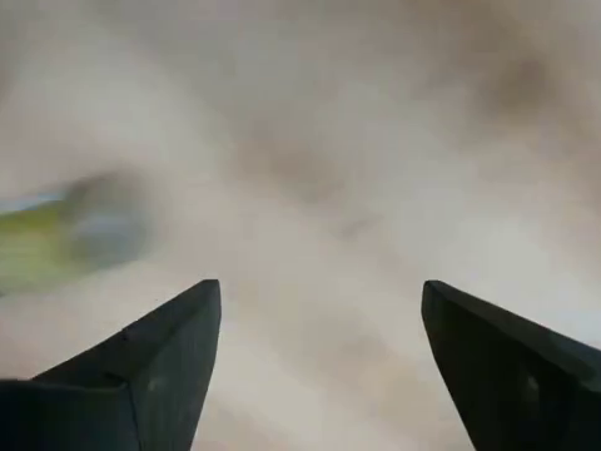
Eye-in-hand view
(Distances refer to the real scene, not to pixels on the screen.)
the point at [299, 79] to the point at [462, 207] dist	10.4 centimetres
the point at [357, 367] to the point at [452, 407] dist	6.6 centimetres
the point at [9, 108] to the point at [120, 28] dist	7.0 centimetres
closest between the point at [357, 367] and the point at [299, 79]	the point at [299, 79]
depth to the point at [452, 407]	24.9 centimetres
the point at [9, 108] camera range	19.4 centimetres
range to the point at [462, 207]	21.0 centimetres
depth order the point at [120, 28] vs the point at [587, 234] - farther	the point at [587, 234]
